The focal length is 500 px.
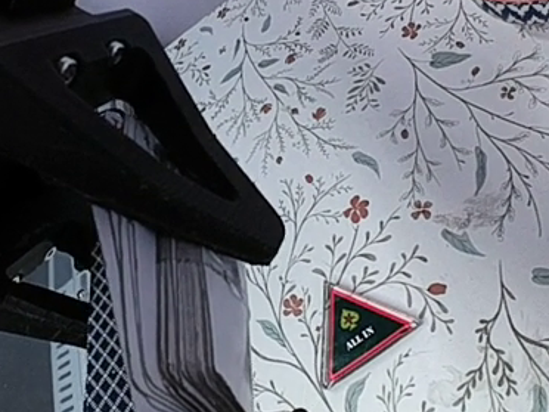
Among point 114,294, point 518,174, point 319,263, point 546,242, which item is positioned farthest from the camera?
point 319,263

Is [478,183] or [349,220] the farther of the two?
[349,220]

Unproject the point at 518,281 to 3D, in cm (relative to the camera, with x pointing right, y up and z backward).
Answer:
(13.8, -4.3, -26.0)

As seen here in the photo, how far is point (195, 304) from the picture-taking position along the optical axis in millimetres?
95

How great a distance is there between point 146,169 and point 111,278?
0.023 meters

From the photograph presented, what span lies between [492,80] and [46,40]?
31.2 cm

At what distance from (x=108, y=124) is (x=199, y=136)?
0.100 ft

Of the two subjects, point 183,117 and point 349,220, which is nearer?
point 183,117

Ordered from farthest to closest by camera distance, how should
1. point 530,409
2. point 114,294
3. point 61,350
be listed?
point 61,350 → point 530,409 → point 114,294

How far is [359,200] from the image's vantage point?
1.123 ft

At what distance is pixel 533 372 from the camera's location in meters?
0.233

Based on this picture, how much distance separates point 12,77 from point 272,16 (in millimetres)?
451

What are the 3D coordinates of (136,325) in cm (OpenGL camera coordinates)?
(-2.5, -2.2, -8.8)

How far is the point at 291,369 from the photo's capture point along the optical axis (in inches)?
12.09

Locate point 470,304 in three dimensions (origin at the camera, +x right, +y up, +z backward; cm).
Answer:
(11.1, -5.7, -26.9)

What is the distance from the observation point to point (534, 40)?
0.320 m

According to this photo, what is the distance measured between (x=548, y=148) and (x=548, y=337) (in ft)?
0.383

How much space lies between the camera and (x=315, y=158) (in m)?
0.380

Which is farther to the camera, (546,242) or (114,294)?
(546,242)

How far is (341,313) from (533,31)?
244 millimetres

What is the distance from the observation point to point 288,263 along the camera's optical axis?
0.348 m

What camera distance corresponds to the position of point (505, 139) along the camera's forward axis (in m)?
0.302

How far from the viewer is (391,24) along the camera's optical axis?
1.323 feet
